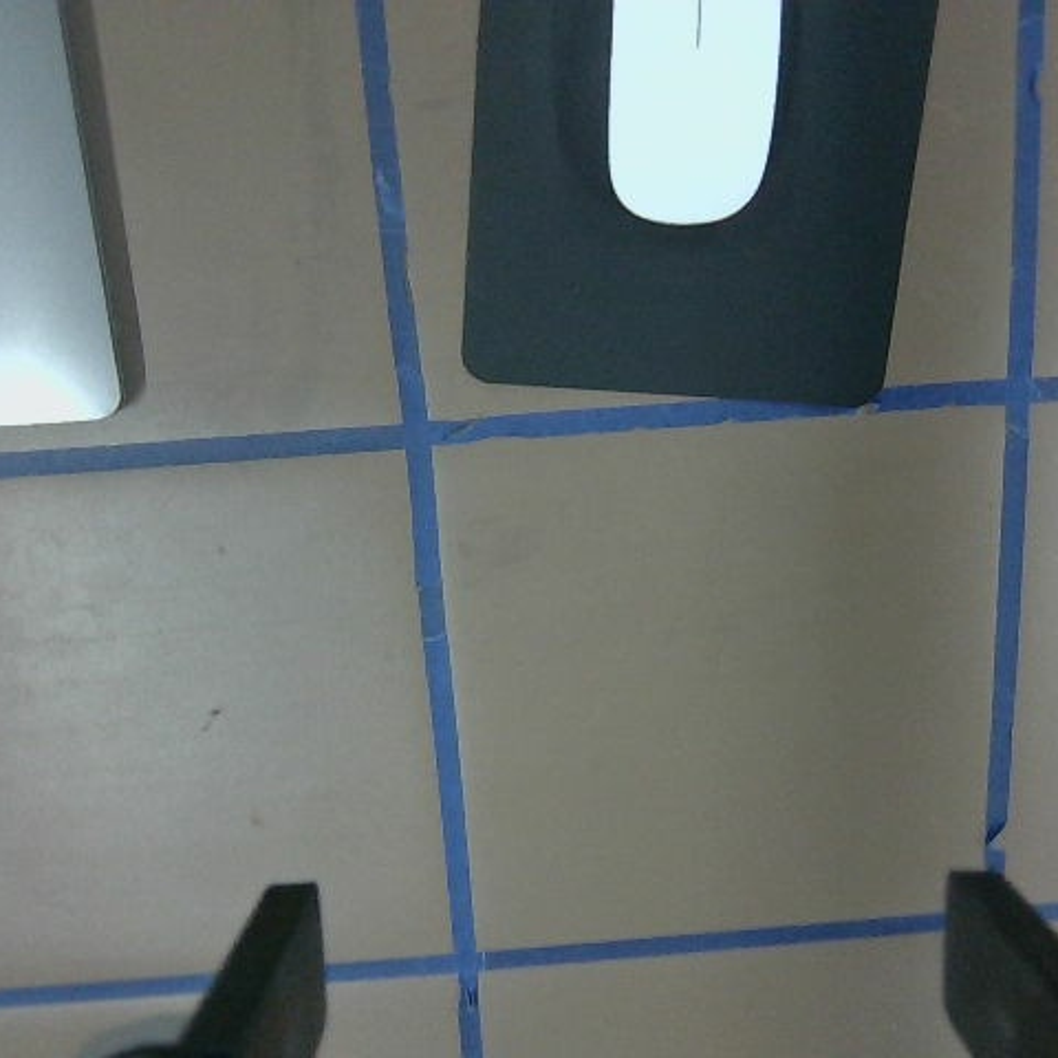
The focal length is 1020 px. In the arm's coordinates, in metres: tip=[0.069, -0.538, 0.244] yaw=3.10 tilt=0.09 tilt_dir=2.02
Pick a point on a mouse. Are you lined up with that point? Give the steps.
Mouse: pixel (695, 65)
Going straight down, the gripper lands at: (557, 560)
Error right in the picture ≈ 0.052 m
Error up in the picture ≈ 0.180 m
Picture right, in the arm's axes = (cos(yaw), sin(yaw)) = (cos(3.10), sin(3.10)) = (-0.999, 0.042)
Picture up, in the arm's axes = (-sin(yaw), cos(yaw)) = (-0.042, -0.999)
Move = error right × picture right + error up × picture up = 0.052 × (-0.999, 0.042) + 0.180 × (-0.042, -0.999) = (-0.060, -0.178) m
Goal = tip + move = (0.069, -0.538) + (-0.060, -0.178) = (0.009, -0.716) m
Length of the move = √((-0.060)² + (-0.178)²) = 0.188 m
Lined up (within 0.02 m)? 0.188 ≥ 0.02, so no
